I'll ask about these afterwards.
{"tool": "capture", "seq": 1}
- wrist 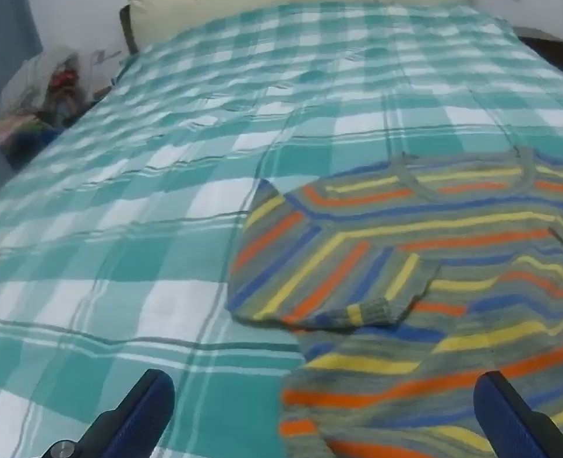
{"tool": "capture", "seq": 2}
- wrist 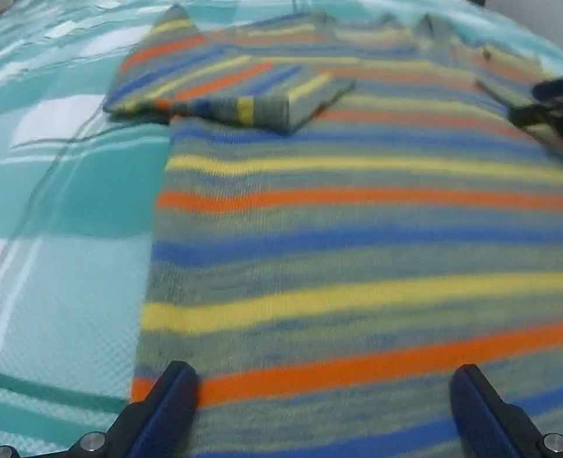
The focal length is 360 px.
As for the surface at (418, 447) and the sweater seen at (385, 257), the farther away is the sweater seen at (385, 257).
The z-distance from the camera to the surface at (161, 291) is 13.1 cm.
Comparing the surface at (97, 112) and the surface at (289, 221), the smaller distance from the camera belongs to the surface at (289, 221).
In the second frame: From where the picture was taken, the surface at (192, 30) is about 30.8 cm away.
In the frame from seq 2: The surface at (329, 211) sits 15.7 cm from the camera.
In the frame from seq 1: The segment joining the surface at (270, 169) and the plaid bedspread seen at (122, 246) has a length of 21.9 cm.
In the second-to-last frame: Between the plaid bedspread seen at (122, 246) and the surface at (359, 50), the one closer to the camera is the plaid bedspread seen at (122, 246).
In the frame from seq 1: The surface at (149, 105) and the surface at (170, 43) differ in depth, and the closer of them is the surface at (149, 105).
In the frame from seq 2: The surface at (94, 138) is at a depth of 21.9 cm.
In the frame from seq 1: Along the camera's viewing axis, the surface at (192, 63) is 134.8 cm out.
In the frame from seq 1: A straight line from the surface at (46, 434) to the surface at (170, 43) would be 168.4 cm long.
